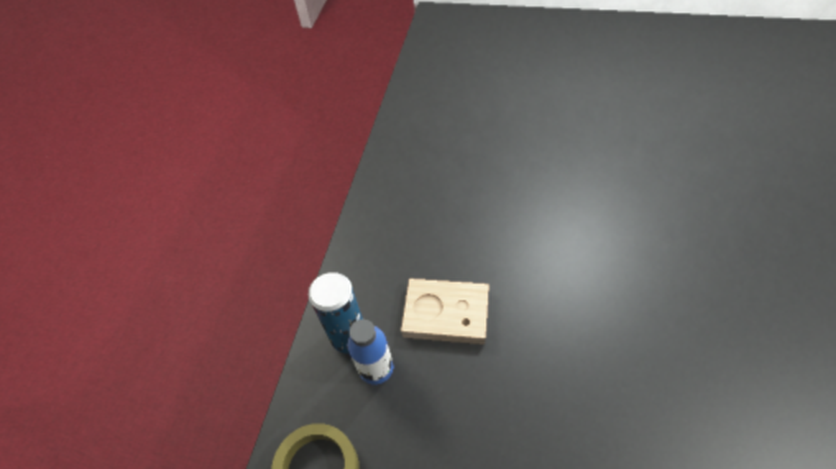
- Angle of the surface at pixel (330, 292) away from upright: 90°
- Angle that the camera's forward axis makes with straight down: 36°
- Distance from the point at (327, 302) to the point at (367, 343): 6.7 centimeters
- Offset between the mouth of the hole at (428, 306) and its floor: 0.5 centimeters
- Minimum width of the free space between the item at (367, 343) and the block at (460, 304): 3.3 centimeters
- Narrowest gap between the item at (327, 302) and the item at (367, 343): 1.1 centimeters
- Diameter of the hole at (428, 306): 4.2 centimeters
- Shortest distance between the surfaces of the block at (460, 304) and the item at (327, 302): 4.9 centimeters
